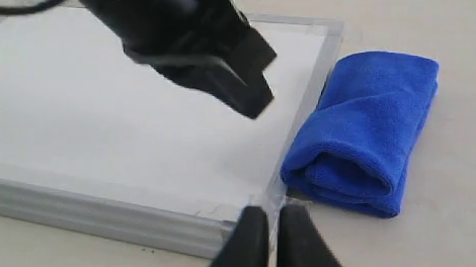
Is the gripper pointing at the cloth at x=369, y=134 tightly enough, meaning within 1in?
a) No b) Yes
a) No
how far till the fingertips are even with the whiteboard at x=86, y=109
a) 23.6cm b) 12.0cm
a) 23.6cm
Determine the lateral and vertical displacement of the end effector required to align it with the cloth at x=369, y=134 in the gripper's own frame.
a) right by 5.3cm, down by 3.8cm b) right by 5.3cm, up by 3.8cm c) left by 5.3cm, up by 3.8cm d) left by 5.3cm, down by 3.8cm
a) right by 5.3cm, down by 3.8cm
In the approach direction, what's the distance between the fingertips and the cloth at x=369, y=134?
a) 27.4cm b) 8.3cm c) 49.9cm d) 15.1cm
d) 15.1cm
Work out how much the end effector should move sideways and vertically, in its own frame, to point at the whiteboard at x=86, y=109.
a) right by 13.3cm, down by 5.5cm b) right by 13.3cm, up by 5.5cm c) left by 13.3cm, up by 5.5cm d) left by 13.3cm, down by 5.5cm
d) left by 13.3cm, down by 5.5cm
